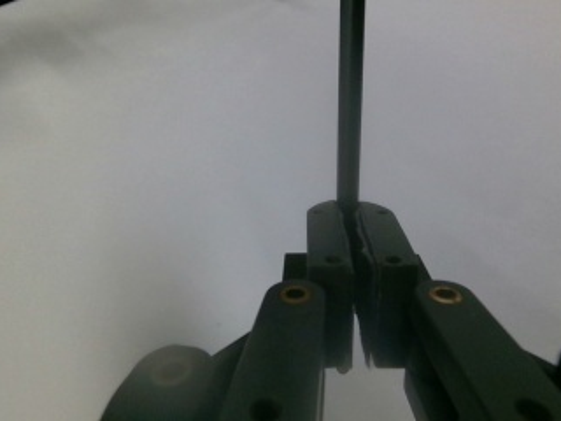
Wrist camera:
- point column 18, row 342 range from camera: 19.2 centimeters
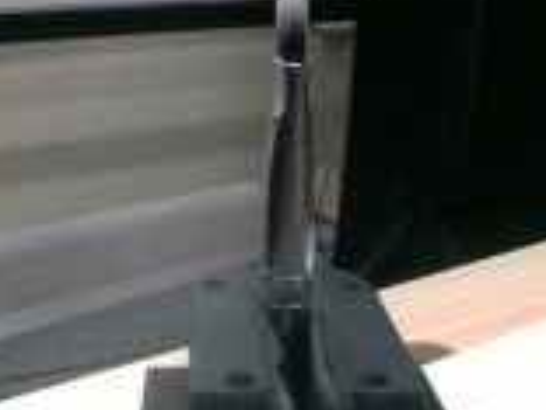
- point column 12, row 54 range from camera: 135.0 centimeters
